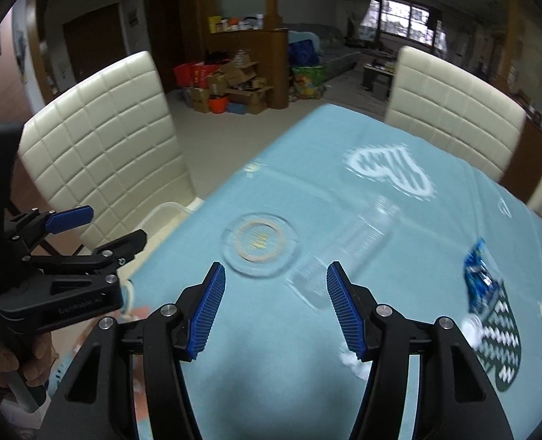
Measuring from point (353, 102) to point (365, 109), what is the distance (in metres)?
0.209

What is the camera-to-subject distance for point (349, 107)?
220.2 cm

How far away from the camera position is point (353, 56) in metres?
3.131

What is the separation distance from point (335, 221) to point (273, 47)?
2087mm

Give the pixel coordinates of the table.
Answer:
[311,206]

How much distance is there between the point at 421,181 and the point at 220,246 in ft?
1.102

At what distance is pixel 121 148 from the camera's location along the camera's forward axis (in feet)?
1.432

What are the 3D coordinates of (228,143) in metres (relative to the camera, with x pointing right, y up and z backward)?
(-0.357, 0.631, -1.758)

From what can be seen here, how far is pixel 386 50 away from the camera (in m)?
3.680

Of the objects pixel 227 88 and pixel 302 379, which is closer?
pixel 302 379

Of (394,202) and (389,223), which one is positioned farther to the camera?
(394,202)

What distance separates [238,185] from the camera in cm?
31.7

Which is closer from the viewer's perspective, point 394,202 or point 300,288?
point 300,288

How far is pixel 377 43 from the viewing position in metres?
3.660

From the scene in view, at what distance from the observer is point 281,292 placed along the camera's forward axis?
21.9 cm

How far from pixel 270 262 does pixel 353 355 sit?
0.436 feet

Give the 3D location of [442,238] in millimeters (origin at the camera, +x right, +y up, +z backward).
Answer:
(240, -28, -245)

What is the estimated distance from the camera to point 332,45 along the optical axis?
11.179 ft
